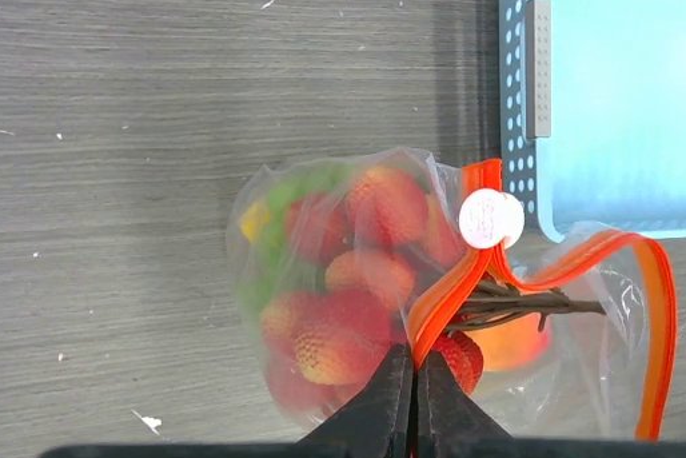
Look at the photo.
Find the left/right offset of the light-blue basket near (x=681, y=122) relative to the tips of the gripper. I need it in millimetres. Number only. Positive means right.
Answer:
+222
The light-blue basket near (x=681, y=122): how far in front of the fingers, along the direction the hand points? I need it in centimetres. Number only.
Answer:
31.2
